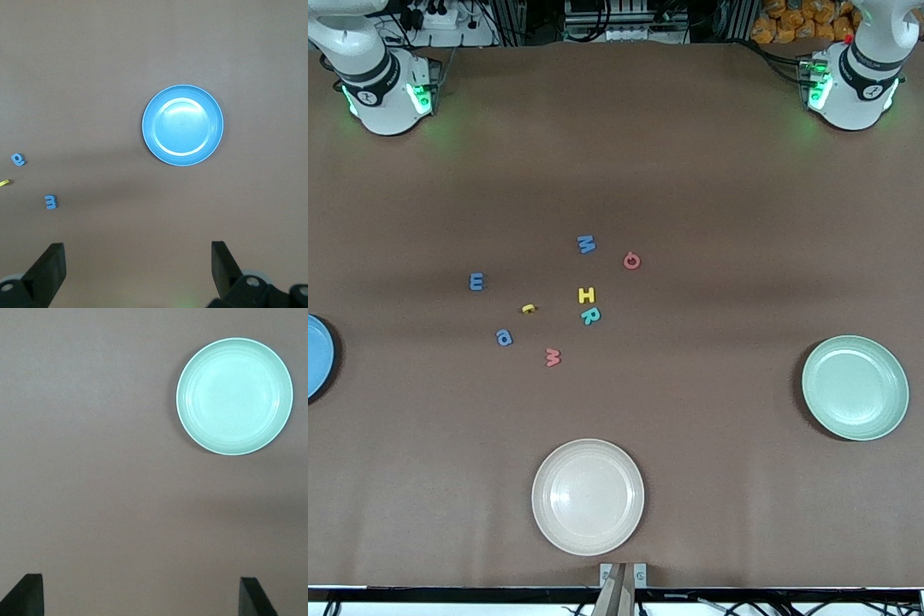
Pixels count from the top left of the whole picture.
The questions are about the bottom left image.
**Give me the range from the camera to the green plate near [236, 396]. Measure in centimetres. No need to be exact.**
I'd say 59 centimetres.

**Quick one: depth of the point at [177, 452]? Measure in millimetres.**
The point at [177, 452] sits about 621 millimetres away.

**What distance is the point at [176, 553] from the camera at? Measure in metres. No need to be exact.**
It's roughly 0.65 metres from the lens.

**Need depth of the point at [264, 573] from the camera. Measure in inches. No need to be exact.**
Maybe 25 inches.

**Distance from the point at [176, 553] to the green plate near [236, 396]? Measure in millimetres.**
Around 317 millimetres.

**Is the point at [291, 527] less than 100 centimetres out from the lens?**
Yes.

